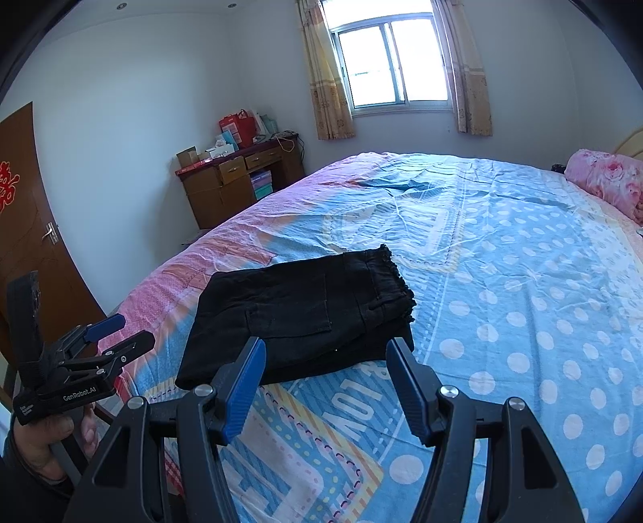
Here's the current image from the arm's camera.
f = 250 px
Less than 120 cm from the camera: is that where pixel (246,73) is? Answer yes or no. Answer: No
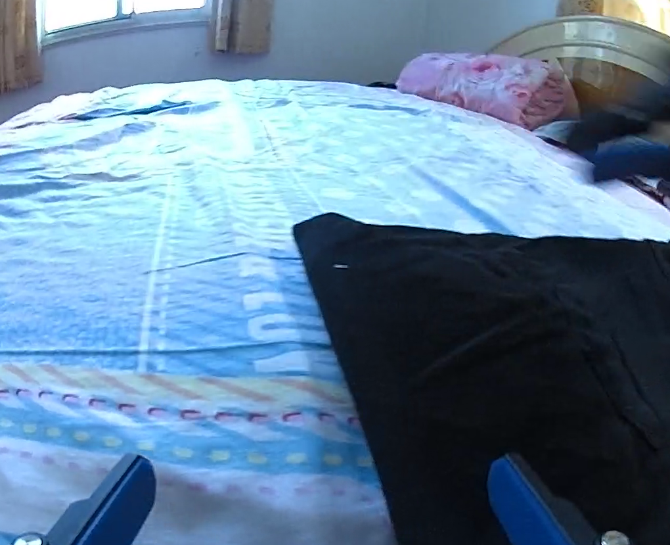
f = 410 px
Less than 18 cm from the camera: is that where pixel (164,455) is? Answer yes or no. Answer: Yes
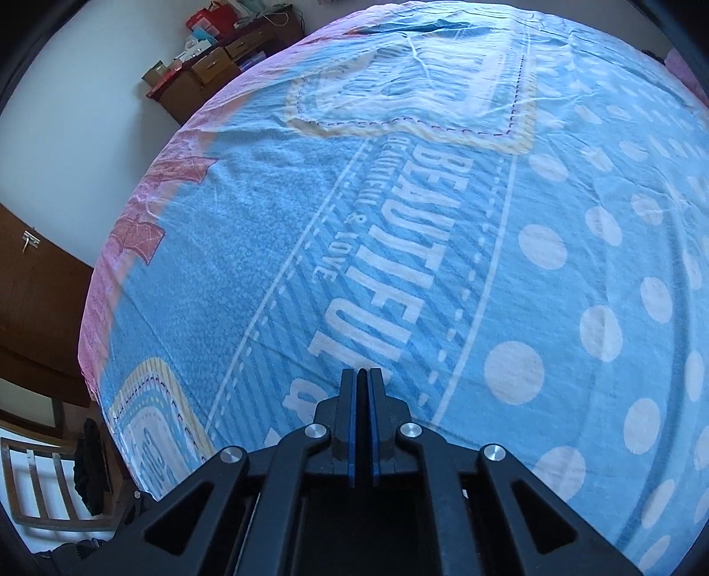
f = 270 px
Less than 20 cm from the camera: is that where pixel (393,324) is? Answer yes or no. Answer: Yes
